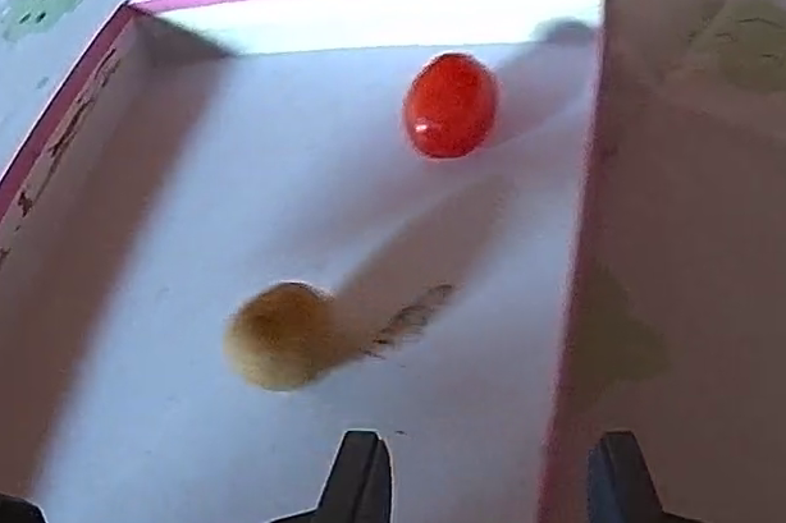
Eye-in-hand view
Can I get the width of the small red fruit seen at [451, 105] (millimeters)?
About 26 mm, judging by the image.
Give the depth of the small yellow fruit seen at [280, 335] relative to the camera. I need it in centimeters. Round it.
The small yellow fruit seen at [280, 335] sits about 19 cm away.
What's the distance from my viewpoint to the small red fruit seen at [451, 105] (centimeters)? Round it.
The depth is 22 cm.
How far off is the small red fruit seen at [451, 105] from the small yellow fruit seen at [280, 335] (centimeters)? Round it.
It comes to 8 cm.
